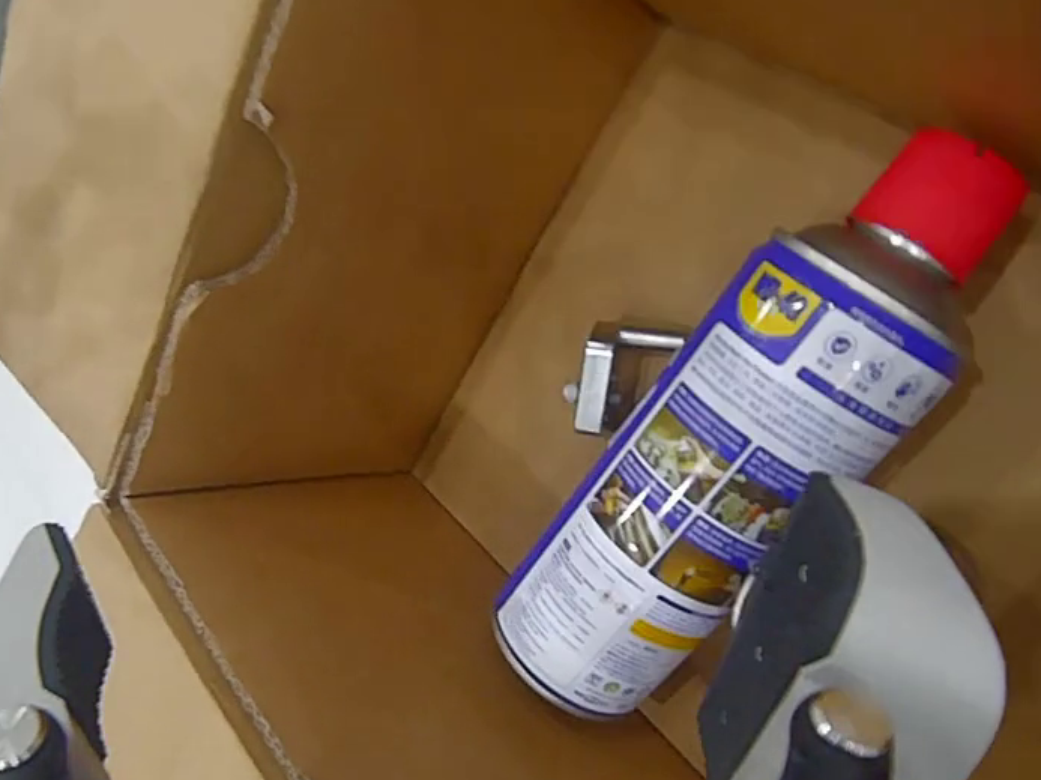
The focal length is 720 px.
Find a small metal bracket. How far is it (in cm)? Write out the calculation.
Position in the image: (603, 399)
Endpoints: (574, 419), (646, 326)
Apparent span = √((646 − 574)² + (419 − 326)²) = 118 px
Real span ≈ 4.3 cm
Depth = focal length × real span ÷ apparent span = 720 × 4.3 ÷ 118 = 26.2 cm
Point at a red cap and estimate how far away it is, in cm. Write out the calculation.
Position in the image: (950, 194)
Endpoints: (891, 163), (999, 235)
Apparent span = √((999 − 891)² + (235 − 163)²) = 130 px
Real span ≈ 3.2 cm
Depth = focal length × real span ÷ apparent span = 720 × 3.2 ÷ 130 = 17.7 cm
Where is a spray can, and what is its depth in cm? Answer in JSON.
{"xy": [835, 337], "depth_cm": 17.8}
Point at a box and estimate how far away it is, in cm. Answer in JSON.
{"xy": [442, 56], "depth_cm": 20.5}
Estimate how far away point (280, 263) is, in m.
0.229
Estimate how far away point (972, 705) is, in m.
0.073
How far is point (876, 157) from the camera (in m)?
0.221
